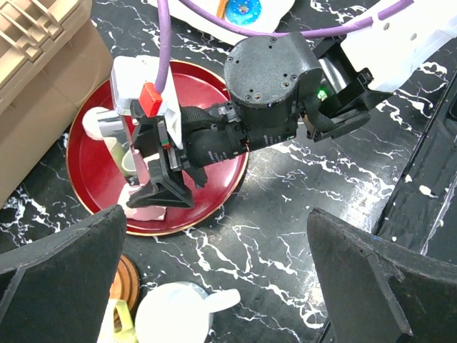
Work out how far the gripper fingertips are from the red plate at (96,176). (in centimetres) Close to 41.8 cm.
